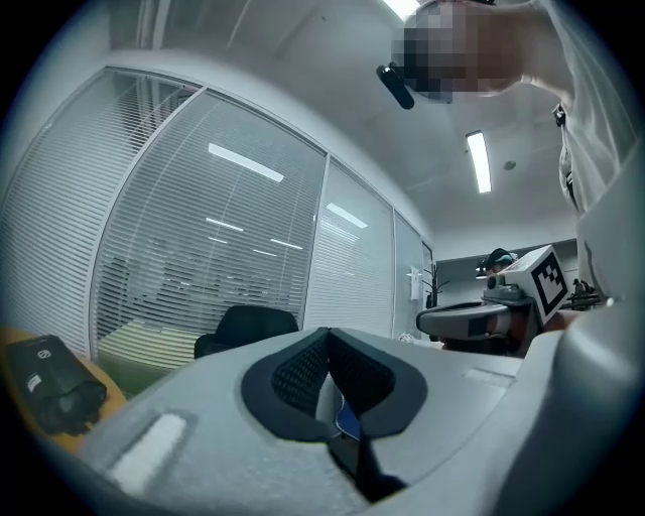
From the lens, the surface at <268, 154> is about 85 centimeters away.
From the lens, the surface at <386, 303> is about 140 centimeters away.
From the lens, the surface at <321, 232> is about 103 centimeters away.
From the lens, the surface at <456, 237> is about 268 centimeters away.
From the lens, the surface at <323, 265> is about 99 centimeters away.
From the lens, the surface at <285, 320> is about 65 centimeters away.
